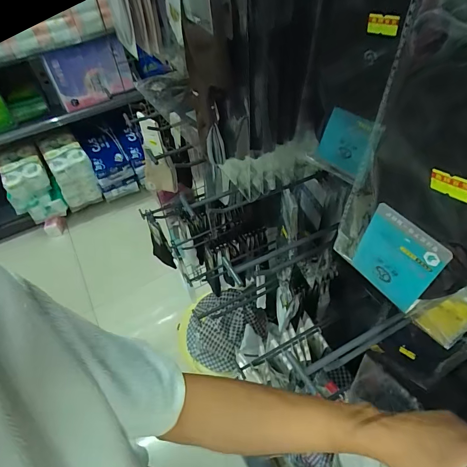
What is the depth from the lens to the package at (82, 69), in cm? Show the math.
Edge pixels: (52, 84), (127, 60)
Physical size parallel to the image plane ≈ 37.7 cm
Size in pixels = √((127 − 52)² + (84 − 60)²) = 79 px
Focal length ≈ 330 px
Depth = focal length × physical size / size in pixels = 330 × 37.7 / 79 = 157.5 cm
